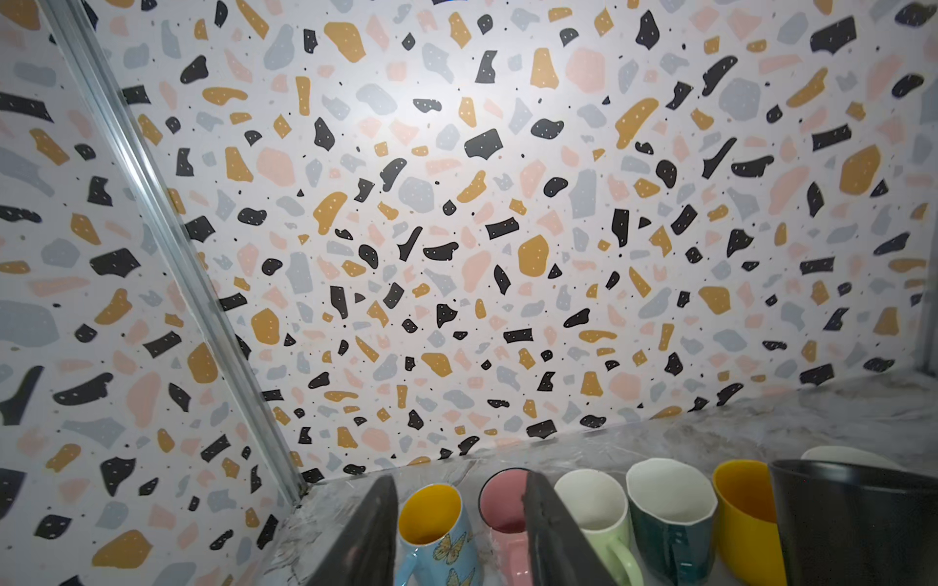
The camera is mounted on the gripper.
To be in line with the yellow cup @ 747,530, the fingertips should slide 287 millimeters right.
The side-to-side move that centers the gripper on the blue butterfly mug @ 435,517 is 34 millimeters left.
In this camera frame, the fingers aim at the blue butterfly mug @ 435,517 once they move down.
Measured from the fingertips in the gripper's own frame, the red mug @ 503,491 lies 56 millimeters right, 300 millimeters down and 218 millimeters forward.
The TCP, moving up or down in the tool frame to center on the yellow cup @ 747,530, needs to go 244 millimeters down.
